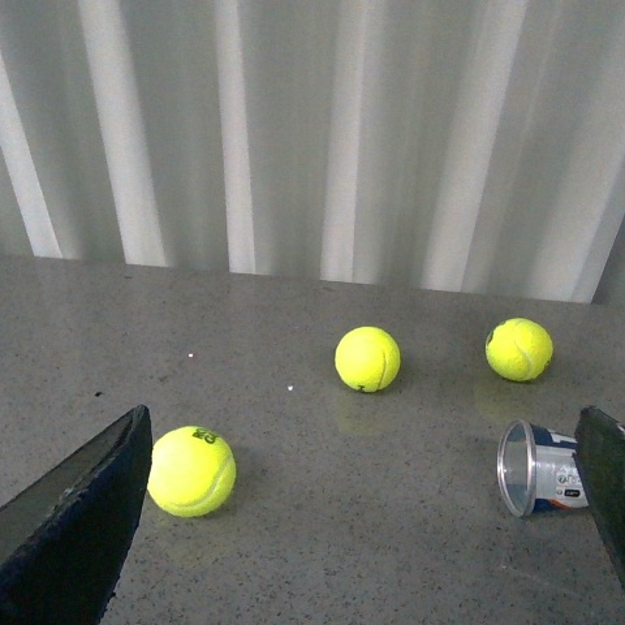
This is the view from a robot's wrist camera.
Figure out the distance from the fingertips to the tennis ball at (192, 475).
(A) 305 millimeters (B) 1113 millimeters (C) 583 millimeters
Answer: (A)
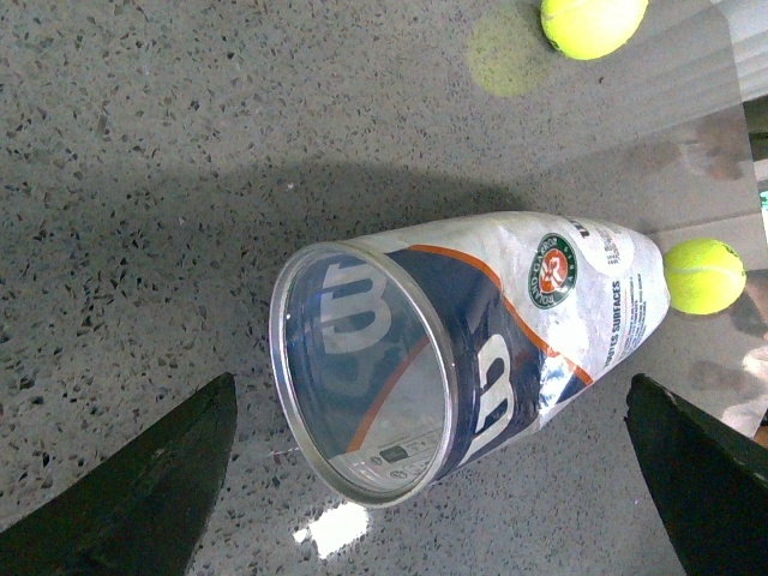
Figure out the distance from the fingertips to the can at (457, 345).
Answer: 21 millimeters
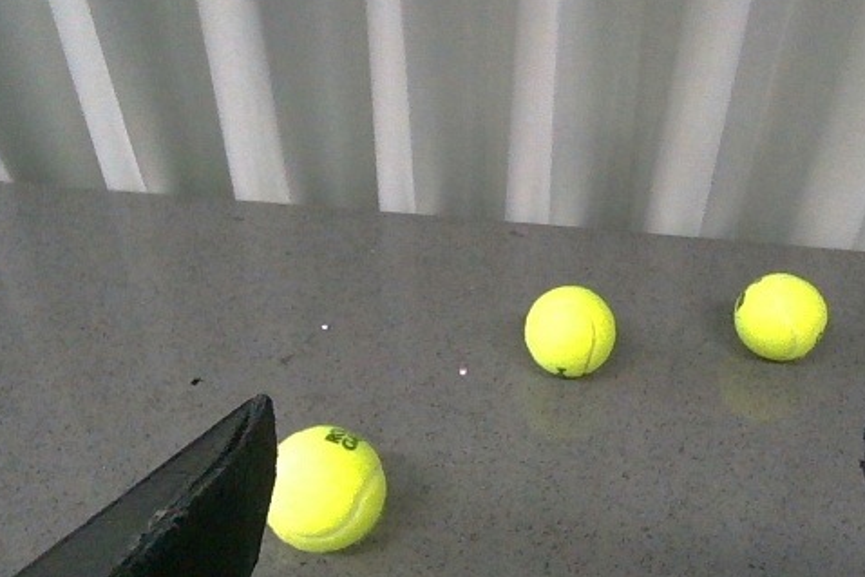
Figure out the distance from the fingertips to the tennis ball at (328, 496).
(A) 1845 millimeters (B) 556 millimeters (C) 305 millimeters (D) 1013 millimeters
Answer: (C)
